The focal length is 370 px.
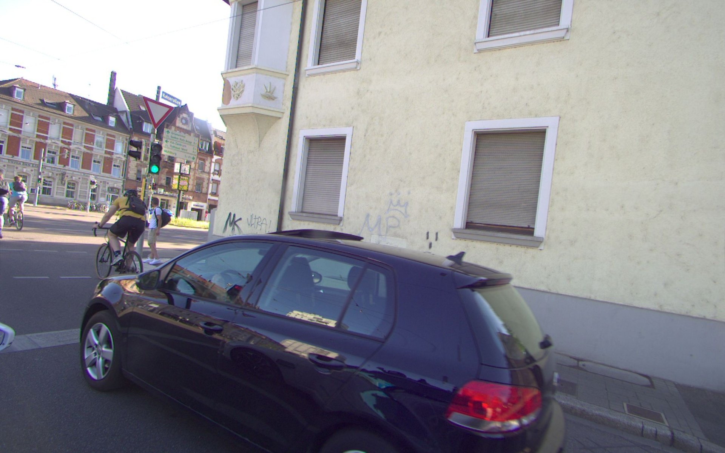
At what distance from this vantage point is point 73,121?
48465 millimetres

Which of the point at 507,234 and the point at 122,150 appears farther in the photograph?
the point at 122,150

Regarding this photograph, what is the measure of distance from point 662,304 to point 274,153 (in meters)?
8.16

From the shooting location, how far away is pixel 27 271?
7.19 m

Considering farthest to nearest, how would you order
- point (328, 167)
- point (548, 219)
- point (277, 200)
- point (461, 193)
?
1. point (277, 200)
2. point (328, 167)
3. point (461, 193)
4. point (548, 219)

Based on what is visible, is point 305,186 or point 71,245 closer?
point 305,186

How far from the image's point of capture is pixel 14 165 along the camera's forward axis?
4408 cm

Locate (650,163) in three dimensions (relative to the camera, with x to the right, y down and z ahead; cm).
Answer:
(416, -103, 542)

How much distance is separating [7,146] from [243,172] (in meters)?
51.7

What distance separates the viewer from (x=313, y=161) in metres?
8.85

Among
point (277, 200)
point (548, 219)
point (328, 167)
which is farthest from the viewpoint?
point (277, 200)

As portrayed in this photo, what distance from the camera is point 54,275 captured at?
7.19 meters

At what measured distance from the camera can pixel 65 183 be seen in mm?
47521

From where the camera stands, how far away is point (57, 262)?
8.56 meters

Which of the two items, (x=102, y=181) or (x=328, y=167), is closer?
(x=328, y=167)

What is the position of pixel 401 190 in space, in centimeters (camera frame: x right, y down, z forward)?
(75, -90, 745)

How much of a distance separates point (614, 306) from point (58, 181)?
60.8 metres

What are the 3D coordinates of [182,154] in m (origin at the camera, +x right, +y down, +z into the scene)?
(-5.26, -2.30, 10.81)

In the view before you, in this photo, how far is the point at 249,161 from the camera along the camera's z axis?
977 centimetres

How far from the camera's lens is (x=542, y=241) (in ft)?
19.6

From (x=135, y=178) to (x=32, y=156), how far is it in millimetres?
12128

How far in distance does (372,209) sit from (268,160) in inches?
131

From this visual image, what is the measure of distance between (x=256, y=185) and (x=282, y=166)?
0.98 meters
